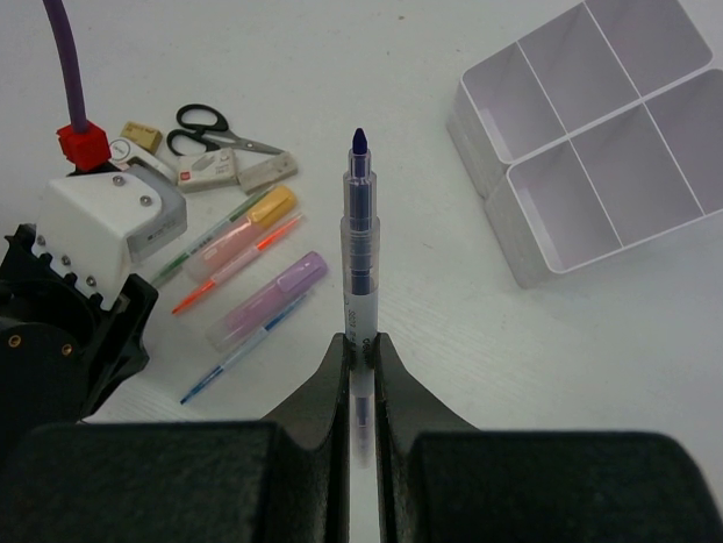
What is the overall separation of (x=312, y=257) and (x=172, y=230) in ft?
0.523

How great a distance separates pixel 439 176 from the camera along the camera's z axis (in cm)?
43.9

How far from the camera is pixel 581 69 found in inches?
14.83

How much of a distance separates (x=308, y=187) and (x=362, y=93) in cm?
11.5

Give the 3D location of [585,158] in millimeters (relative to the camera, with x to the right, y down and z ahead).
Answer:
(193, -97, 391)

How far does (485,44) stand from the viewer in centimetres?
47.8

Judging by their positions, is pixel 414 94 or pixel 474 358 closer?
pixel 474 358

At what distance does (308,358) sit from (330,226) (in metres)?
0.122

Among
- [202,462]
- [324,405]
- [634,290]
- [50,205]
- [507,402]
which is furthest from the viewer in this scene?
[634,290]

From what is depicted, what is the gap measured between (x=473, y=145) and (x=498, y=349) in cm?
18.1

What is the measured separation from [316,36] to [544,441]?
1.700 feet

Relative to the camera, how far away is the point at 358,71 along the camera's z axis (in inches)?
18.43

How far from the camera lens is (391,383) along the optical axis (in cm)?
9.9

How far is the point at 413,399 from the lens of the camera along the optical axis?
89 mm

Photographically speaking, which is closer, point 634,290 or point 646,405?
point 646,405

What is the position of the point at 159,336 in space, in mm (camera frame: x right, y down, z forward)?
(-176, 57, 399)

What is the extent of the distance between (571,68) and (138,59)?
0.417m

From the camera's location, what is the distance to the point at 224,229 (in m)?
0.414

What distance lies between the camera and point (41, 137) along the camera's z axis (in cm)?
44.6

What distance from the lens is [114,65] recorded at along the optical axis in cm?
46.7

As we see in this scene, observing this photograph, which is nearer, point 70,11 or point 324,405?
point 324,405

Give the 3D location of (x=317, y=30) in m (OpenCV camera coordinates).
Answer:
(-0.046, -0.252, 0.480)

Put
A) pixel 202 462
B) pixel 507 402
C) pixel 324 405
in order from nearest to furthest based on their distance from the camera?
pixel 202 462, pixel 324 405, pixel 507 402
